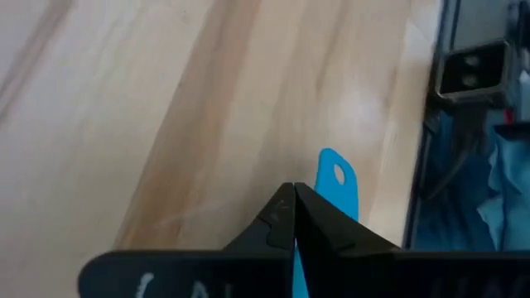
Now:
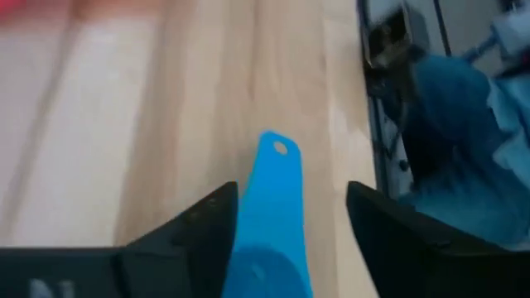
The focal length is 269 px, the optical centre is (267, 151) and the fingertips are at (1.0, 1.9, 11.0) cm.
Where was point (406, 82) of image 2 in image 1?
[475, 131]
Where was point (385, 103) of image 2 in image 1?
[434, 141]
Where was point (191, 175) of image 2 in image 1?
[232, 183]
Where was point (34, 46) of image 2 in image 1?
out of view
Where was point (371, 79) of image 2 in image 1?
[429, 108]
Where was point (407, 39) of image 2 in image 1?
[501, 83]
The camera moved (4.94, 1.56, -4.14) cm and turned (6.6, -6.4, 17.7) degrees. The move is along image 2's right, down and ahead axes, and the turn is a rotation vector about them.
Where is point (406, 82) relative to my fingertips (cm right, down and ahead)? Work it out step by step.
Same point in image 1: (475, 131)
Lens distortion: small
Corrected for the turn = (475, 131) rotated by (-6.6, 6.4, -17.7) degrees = (510, 89)
Disparity in x = 510 - 406 = 104 px
Pixels from centre = 510 - 267 = 243 px
Depth = (focal length · move right - pixels from centre · move ahead) / disparity = (269 · 4.94 - 243 · (-4.14)) / 104 = (1328.86 - (-1006.02)) / 104 = 2334.88 / 104 = 22.5 cm
Right of the camera = (x - centre x) · depth / focal length = (406 - 267) · 22.5 / 269 = 11.6 cm
Down from the camera = (y - centre y) · depth / focal length = (82 - 151) · 22.5 / 269 = -5.8 cm
From the fingertips = (right, down, depth) - fingertips = (11.6, -5.8, 22.5) - (1.0, 1.9, 11.0) = (10.6, -7.7, 11.5) cm
Would closing now pinch that exact spot? no
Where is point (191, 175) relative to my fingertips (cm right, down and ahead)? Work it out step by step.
Same point in image 1: (232, 183)
Lens distortion: small
Corrected for the turn = (232, 183) rotated by (-6.6, 6.4, -17.7) degrees = (278, 219)
Disparity in x = 278 - 191 = 87 px
Pixels from centre = 278 - 267 = 11 px
Depth = (focal length · move right - pixels from centre · move ahead) / disparity = (269 · 4.94 - 11 · (-4.14)) / 87 = (1328.86 - (-45.54)) / 87 = 1374.4 / 87 = 15.8 cm
Right of the camera = (x - centre x) · depth / focal length = (191 - 267) · 15.8 / 269 = -4.5 cm
Down from the camera = (y - centre y) · depth / focal length = (175 - 151) · 15.8 / 269 = 1.4 cm
From the fingertips = (right, down, depth) - fingertips = (-4.5, 1.4, 15.8) - (1.0, 1.9, 11.0) = (-5.5, -0.5, 4.8) cm
Would closing now pinch that exact spot? no
